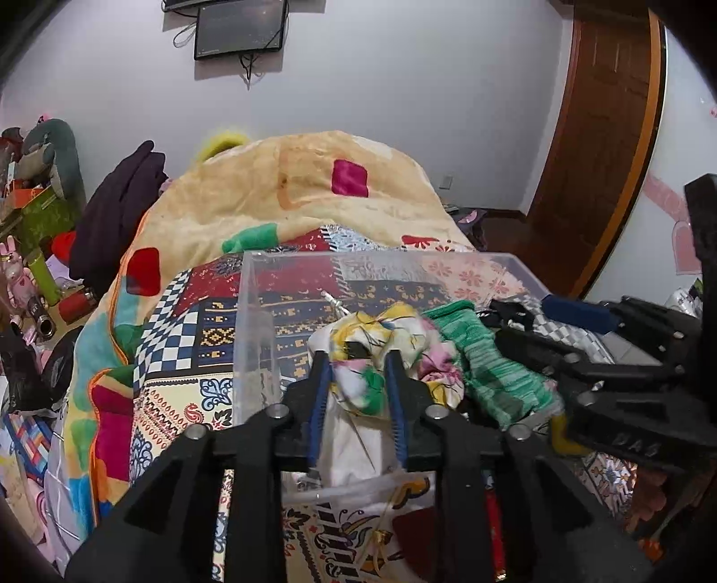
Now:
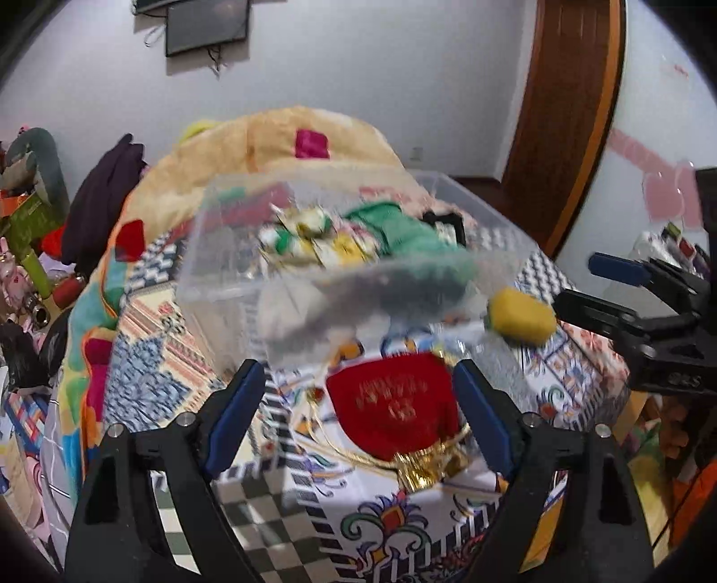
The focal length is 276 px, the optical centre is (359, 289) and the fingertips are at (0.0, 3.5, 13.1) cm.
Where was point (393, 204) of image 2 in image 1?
[470, 306]
